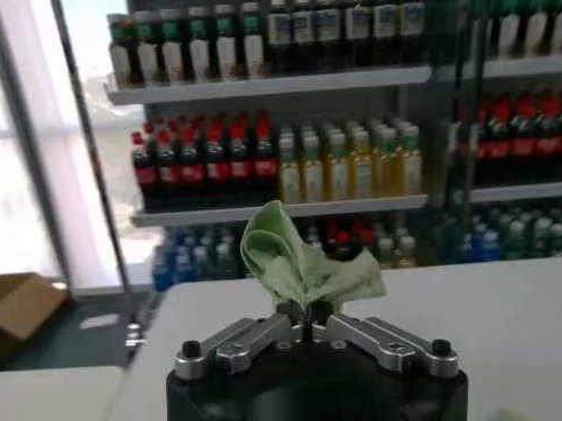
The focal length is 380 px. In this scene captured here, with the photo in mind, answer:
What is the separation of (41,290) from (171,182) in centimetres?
115.7

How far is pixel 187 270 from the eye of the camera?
3.897ft

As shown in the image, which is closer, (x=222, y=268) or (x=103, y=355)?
(x=222, y=268)

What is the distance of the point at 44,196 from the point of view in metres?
1.734

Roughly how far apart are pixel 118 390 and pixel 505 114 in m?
1.162

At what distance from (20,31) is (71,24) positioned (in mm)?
296

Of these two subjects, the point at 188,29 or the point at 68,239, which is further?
the point at 68,239

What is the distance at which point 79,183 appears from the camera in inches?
68.48

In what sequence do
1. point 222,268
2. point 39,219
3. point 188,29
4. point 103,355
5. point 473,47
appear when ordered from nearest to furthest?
point 473,47 < point 188,29 < point 222,268 < point 103,355 < point 39,219

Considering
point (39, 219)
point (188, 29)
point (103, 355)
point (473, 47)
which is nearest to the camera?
point (473, 47)

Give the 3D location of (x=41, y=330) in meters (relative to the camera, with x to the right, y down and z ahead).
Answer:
(-1.118, 0.559, 1.741)

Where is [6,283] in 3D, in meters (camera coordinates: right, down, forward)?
(-1.349, 0.357, 1.830)

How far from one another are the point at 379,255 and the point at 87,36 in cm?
134.0

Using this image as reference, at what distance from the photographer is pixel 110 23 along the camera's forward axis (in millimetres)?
1001

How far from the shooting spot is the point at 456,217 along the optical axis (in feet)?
3.476

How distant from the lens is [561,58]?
1025mm

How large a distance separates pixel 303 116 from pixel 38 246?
1.488 meters

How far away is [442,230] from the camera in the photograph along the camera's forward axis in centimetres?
108.1

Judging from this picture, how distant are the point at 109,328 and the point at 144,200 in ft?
2.934

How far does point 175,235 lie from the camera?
134.1cm

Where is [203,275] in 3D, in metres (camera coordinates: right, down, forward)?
(-0.246, 0.205, 1.195)

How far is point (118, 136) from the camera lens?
153.6cm

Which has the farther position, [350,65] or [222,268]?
[222,268]
